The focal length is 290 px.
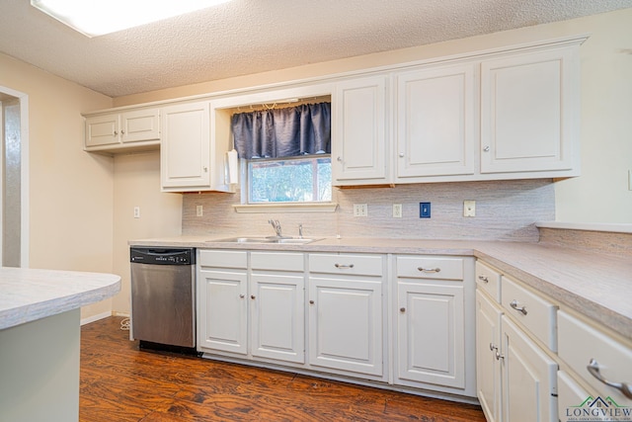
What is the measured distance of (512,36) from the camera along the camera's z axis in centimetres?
217

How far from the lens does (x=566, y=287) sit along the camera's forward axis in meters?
0.77

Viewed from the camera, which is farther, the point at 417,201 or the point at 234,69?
the point at 234,69

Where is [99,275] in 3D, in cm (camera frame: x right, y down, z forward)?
(-66, 20, 88)

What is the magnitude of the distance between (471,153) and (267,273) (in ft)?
5.34

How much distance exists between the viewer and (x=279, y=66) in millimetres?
2691

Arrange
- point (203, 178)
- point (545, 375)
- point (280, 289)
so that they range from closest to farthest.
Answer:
point (545, 375)
point (280, 289)
point (203, 178)

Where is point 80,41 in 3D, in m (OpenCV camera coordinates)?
(-1.86, -1.34, 2.27)

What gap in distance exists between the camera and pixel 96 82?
2.95m

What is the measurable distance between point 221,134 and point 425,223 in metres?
1.96

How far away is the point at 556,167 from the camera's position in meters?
1.77

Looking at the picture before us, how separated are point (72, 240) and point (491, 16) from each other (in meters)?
4.16

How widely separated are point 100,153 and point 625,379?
409 cm

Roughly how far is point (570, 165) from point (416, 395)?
66.8 inches

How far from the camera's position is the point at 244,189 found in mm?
2875

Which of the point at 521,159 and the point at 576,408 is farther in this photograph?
the point at 521,159

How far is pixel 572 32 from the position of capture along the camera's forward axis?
2027 mm

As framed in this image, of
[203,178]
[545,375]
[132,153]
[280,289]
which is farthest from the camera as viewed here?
[132,153]

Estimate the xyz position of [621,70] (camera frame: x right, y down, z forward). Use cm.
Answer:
(204, -94, 192)

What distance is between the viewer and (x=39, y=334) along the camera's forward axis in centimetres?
78

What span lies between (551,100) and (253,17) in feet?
6.63

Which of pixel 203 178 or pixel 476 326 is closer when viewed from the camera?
pixel 476 326

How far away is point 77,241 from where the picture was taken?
117 inches
